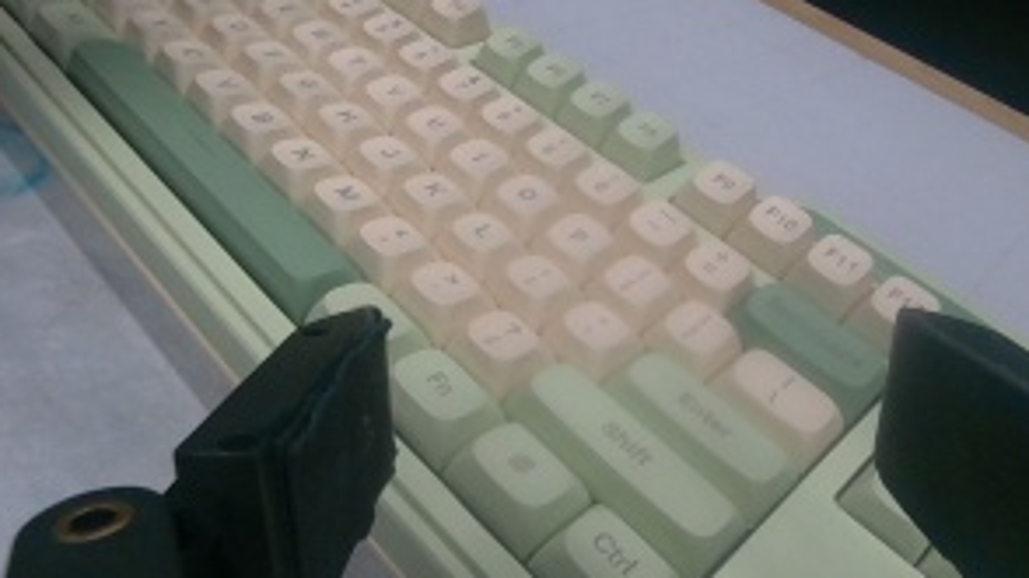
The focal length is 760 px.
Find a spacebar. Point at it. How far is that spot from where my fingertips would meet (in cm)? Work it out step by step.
Where the fingertips would meet: at (630, 361), depth ≈ 11.0 cm
Spacebar: at (236, 201), depth ≈ 17.2 cm
Ahead = object depth − fingertip depth = 17.2 − 11.0 = 6.2 cm
Right of the fingertips ≈ -8.5 cm
Down from the fingertips ≈ -3.5 cm
Distance = √(ahead² + right² + down²) = √(6.2² + (-8.5)² + (-3.5)²) = 11.1 cm
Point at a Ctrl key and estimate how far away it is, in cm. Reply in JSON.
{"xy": [607, 572], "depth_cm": 12.6}
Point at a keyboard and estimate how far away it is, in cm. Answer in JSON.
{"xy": [337, 148], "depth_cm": 19.7}
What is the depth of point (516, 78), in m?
0.23
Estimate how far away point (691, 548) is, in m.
0.13
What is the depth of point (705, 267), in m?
0.18
